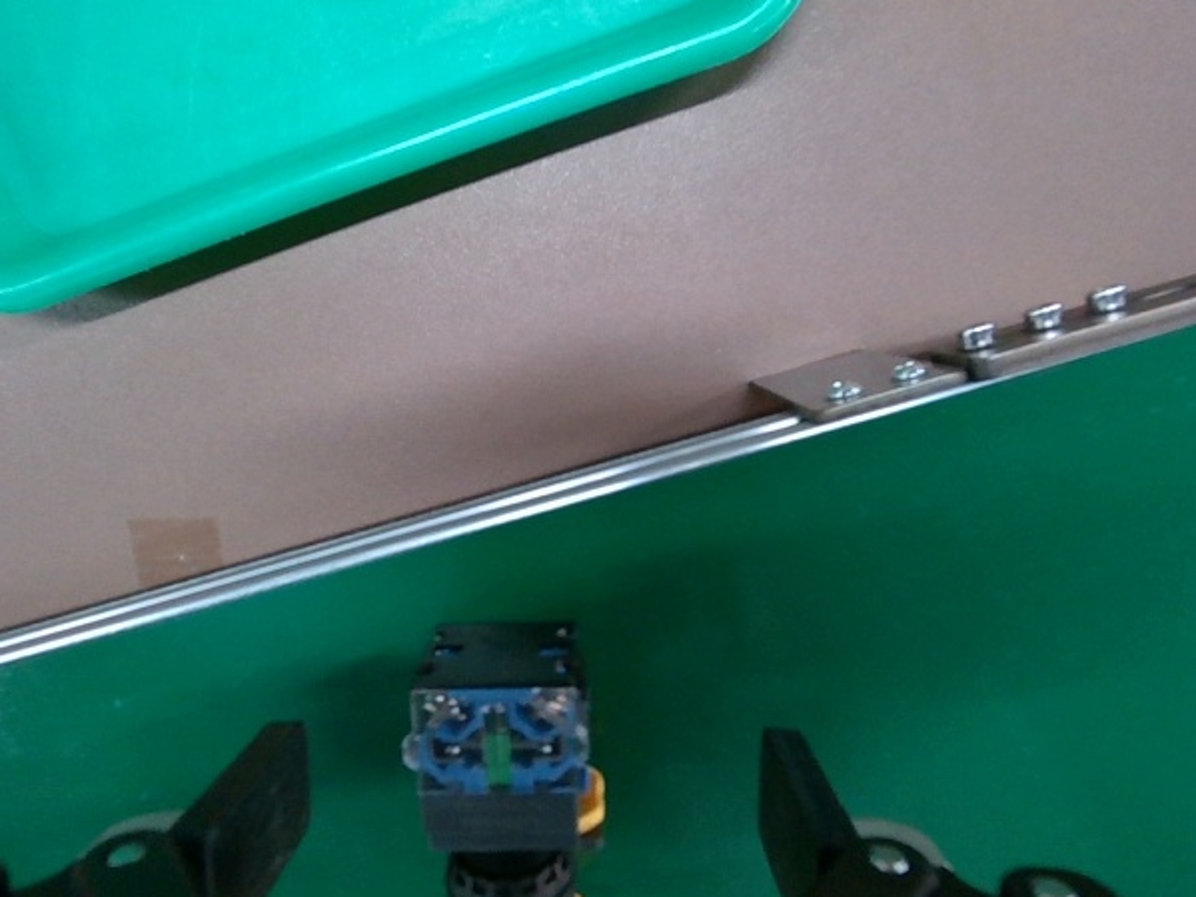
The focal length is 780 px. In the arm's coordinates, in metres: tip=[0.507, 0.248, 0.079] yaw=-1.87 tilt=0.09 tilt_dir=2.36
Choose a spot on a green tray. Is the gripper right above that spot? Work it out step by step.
Green tray: at (348, 104)
Going straight down, the gripper lands at: (541, 748)
Gap right in the image ≈ -0.059 m
Gap up in the image ≈ 0.149 m
Image right, in the arm's axes = (cos(yaw), sin(yaw)) = (cos(-1.87), sin(-1.87)) = (-0.295, -0.956)
Image up, in the arm's axes = (-sin(yaw), cos(yaw)) = (0.956, -0.295)
Move = gap right · image right + gap up · image up = -0.059 · (-0.295, -0.956) + 0.149 · (0.956, -0.295) = (0.160, 0.012) m
Goal = tip + move = (0.507, 0.248) + (0.160, 0.012) = (0.667, 0.260) m
Length of the move = √(0.160² + 0.012²) = 0.160 m
Lined up (within 0.02 m)? 0.160 ≥ 0.02, so no
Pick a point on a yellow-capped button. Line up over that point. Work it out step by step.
Yellow-capped button: at (504, 750)
Going straight down, the gripper lands at: (541, 748)
Gap right in the image ≈ -0.005 m
Gap up in the image ≈ 0.010 m
Image right, in the arm's axes = (cos(yaw), sin(yaw)) = (cos(-1.87), sin(-1.87)) = (-0.295, -0.956)
Image up, in the arm's axes = (-sin(yaw), cos(yaw)) = (0.956, -0.295)
Move = gap right · image right + gap up · image up = -0.005 · (-0.295, -0.956) + 0.010 · (0.956, -0.295) = (0.011, 0.002) m
Goal = tip + move = (0.507, 0.248) + (0.011, 0.002) = (0.518, 0.250) m
Length of the move = √(0.011² + 0.002²) = 0.011 m
Lined up already (within 0.02 m)? 0.011 < 0.02, so yes
